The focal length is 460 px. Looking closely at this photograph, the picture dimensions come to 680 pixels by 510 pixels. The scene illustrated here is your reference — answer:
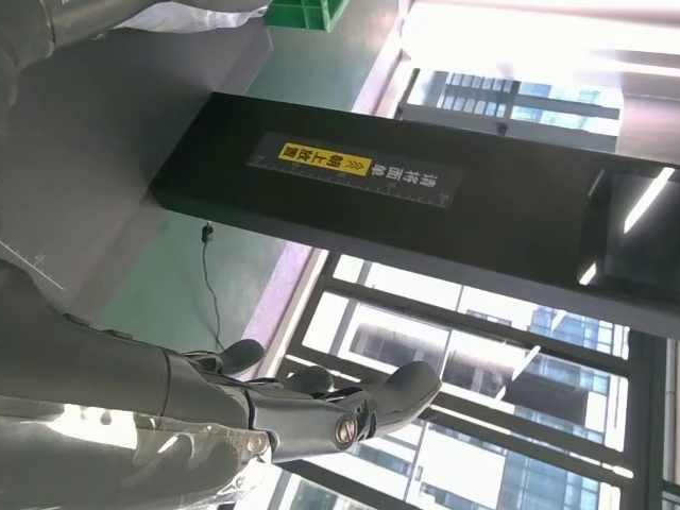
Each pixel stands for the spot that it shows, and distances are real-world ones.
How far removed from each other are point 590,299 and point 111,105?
400mm

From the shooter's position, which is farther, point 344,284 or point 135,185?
point 344,284

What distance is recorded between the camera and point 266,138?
0.441 metres

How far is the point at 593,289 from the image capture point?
0.335 meters

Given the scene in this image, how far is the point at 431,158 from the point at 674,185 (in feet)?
0.603

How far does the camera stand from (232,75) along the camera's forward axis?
515 millimetres

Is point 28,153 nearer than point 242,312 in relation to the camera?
Yes

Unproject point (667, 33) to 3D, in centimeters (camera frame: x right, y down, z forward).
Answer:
(189.2, -128.2, 274.2)

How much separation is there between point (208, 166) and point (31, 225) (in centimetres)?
16.3

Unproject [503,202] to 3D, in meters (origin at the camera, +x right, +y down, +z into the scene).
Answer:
(0.130, -0.042, 0.374)

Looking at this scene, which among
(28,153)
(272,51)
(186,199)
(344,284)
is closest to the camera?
(28,153)

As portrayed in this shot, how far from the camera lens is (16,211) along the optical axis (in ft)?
1.000

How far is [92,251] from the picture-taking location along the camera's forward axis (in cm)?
37.8

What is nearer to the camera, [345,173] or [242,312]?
[345,173]

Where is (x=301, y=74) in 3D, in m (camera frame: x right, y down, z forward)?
(-0.060, -0.276, 0.701)

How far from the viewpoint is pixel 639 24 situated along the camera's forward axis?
2760mm

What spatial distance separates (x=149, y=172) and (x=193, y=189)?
0.156ft

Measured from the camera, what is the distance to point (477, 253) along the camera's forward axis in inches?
14.00

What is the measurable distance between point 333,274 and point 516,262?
2578mm

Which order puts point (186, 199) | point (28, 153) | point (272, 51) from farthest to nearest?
point (272, 51) → point (186, 199) → point (28, 153)

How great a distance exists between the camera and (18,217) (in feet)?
1.006

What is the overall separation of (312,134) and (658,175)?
0.287 meters

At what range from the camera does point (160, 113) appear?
42.0cm
